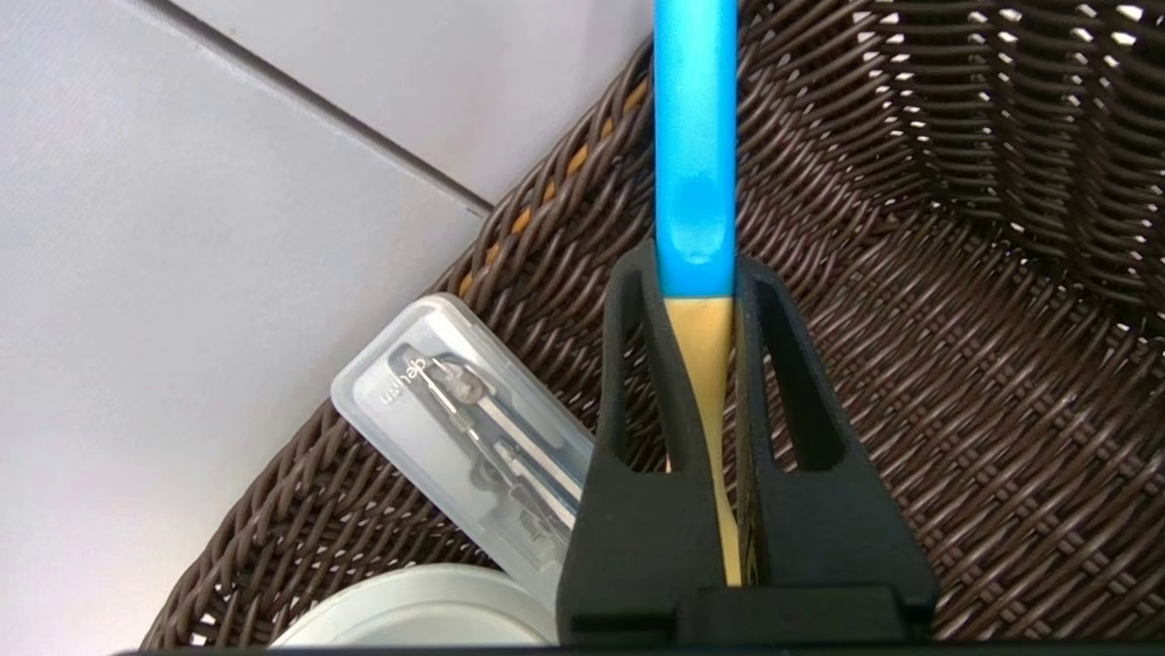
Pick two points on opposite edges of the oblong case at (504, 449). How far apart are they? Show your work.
True span ≈ 3.7 cm
Edge pixels: (440, 509), (557, 400)
Apparent span = sqrt((557 - 440)^2 + (509 - 400)^2) = 160 px
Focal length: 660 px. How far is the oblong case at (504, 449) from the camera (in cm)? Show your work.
Depth = focal length * true span / apparent span = 660 * 3.7 / 160 = 15.3 cm
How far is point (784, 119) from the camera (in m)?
0.185
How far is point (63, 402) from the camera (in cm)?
15.4
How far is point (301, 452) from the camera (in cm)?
17.8
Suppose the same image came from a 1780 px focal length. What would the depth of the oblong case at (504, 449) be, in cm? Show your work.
Depth = focal length * true span / apparent span = 1780 * 3.7 / 160 = 41.2 cm
